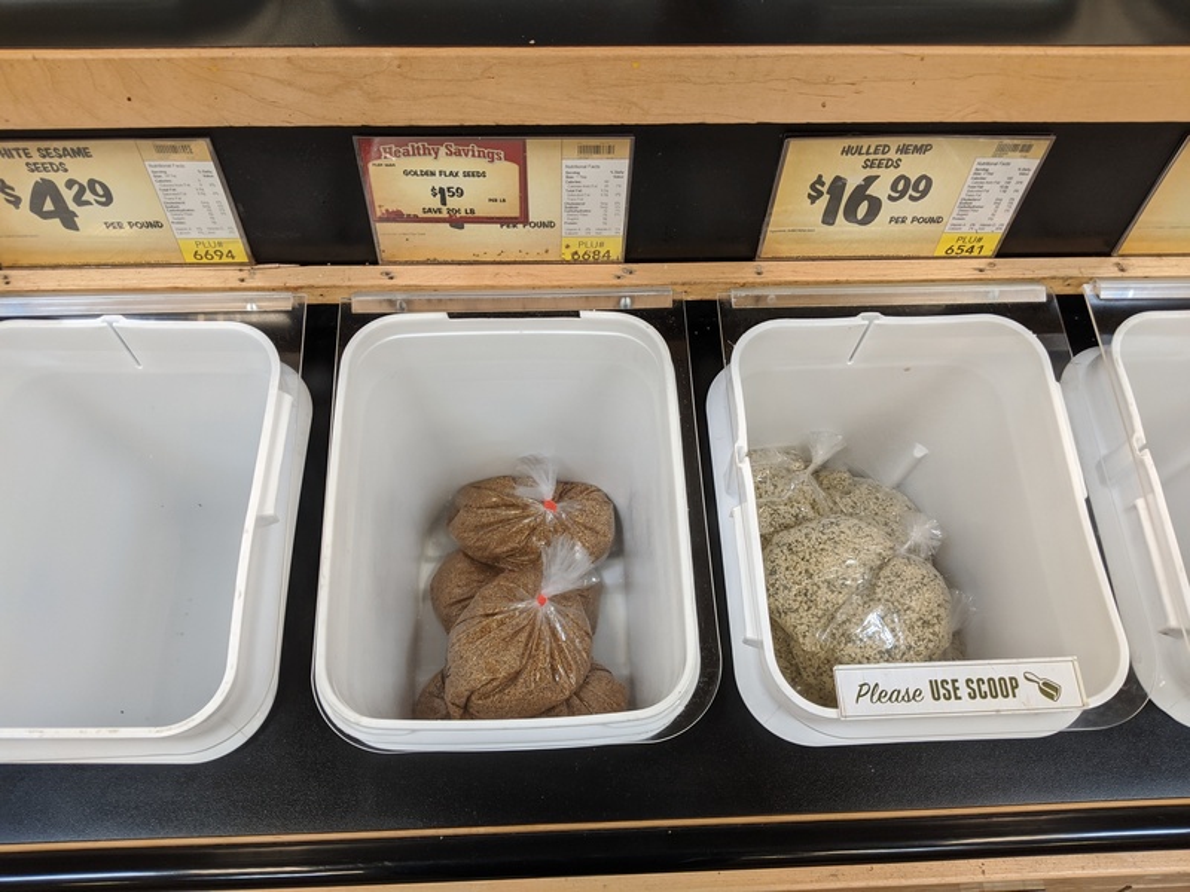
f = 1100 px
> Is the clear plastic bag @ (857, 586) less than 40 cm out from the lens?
no
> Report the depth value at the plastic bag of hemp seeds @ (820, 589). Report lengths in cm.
78.8 cm
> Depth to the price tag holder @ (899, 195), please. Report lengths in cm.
78.6 cm
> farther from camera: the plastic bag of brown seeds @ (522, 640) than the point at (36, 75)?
yes
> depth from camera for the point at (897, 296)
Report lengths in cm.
83.4 cm
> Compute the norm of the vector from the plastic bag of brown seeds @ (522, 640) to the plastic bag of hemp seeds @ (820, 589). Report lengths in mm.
219 mm
